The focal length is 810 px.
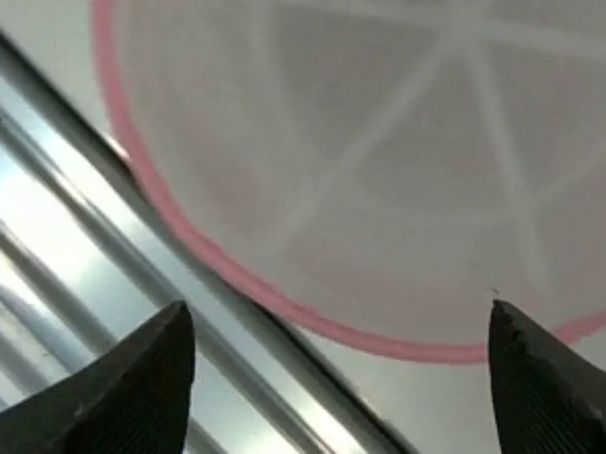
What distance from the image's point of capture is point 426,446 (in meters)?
0.284

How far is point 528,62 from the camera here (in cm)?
26.1

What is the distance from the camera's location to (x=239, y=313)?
0.950 feet

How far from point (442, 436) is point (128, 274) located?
0.126 metres

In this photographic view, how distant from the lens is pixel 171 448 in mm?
130

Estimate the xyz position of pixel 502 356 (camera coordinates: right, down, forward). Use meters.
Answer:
(0.034, 0.022, 0.136)

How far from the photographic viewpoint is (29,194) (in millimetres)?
297

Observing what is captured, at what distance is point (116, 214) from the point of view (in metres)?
0.293

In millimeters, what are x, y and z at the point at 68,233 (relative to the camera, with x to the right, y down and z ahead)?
(-84, 2, 296)

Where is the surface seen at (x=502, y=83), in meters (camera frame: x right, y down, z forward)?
(0.066, -0.048, 0.263)

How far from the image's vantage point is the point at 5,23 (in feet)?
0.957

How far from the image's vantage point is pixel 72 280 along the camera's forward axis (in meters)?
0.298

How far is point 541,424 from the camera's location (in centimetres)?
10.7
